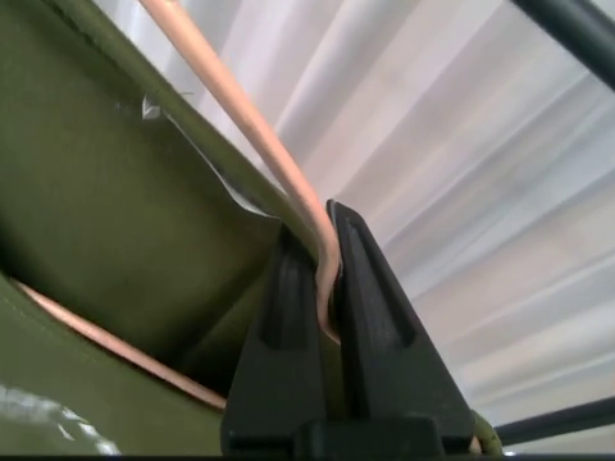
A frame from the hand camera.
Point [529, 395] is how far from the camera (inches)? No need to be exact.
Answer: 50in
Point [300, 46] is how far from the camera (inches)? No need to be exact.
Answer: 42in
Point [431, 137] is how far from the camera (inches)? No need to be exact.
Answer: 40in
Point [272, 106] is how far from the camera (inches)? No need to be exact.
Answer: 47in
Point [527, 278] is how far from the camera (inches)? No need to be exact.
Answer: 43in
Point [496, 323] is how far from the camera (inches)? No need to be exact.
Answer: 47in
